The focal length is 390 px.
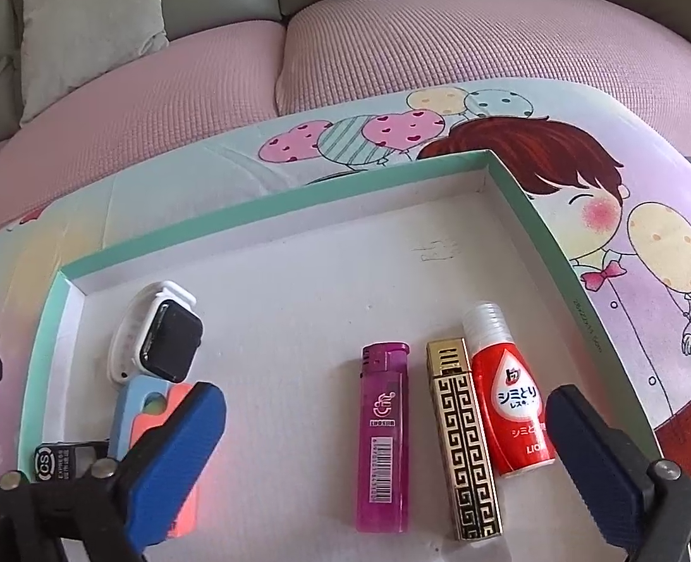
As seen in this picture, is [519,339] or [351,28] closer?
[519,339]

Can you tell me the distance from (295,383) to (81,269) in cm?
16.9

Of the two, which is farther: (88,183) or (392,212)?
(88,183)

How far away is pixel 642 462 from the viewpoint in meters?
0.06

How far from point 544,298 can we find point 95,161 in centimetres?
48.1

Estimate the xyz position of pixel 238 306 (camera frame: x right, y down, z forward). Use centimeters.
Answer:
(-5.8, 1.4, 20.4)

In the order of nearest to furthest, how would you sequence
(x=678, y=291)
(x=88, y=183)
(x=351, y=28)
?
(x=678, y=291), (x=88, y=183), (x=351, y=28)

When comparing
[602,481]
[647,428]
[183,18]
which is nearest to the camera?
[602,481]

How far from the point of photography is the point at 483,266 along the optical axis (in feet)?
0.63

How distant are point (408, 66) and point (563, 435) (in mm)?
400

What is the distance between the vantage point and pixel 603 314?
0.517 feet

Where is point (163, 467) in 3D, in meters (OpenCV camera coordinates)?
(-0.043, 0.043, 0.076)

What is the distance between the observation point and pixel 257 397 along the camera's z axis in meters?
0.17

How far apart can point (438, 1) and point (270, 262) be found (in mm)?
552

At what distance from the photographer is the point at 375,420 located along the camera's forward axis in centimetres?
14.7

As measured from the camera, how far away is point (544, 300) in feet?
0.56

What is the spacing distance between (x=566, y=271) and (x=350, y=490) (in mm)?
132

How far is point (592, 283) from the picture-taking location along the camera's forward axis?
168mm

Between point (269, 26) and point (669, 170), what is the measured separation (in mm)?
779

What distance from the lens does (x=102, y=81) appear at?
0.57 metres

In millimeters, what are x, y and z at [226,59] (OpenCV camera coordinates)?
(-190, -334, 506)

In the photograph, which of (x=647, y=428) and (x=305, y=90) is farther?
(x=305, y=90)

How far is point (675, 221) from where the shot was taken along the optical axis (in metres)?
0.18
